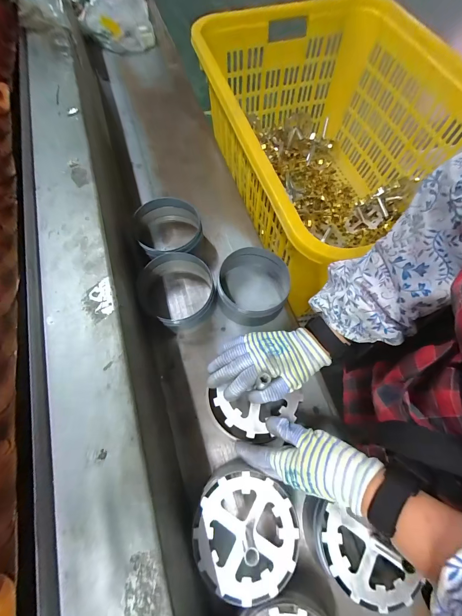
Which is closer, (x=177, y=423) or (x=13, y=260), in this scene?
(x=13, y=260)

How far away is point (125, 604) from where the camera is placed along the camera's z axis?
21.6 cm

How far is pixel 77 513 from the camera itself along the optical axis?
243 mm

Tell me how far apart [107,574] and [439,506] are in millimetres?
288

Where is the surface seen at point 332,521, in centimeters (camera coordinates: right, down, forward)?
(12.8, 26.8, 33.7)

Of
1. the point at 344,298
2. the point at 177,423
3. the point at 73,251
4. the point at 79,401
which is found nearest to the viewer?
the point at 79,401

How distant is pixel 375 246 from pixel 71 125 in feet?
1.745

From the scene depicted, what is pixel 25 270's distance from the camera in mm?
329

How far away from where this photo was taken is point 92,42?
34.94 inches

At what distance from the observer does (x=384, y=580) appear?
1.040 feet

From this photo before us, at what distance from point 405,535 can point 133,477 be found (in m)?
0.242

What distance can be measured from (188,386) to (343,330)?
273 millimetres

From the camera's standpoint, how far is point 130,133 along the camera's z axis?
0.730 m

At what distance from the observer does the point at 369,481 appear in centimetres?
26.2

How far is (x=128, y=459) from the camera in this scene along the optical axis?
0.846 ft

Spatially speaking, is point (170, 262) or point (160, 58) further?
point (160, 58)

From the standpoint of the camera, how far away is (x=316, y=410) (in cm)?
45.7

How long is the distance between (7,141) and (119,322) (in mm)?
366

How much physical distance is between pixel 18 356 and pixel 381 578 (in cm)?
48.3

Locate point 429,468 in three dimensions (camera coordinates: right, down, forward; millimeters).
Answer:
(186, 150, 251)

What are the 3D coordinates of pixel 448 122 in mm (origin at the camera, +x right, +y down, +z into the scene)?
(552, -472, 682)

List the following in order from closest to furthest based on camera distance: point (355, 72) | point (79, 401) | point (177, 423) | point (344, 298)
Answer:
point (79, 401) < point (344, 298) < point (177, 423) < point (355, 72)

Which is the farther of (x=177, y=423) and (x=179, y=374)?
(x=179, y=374)
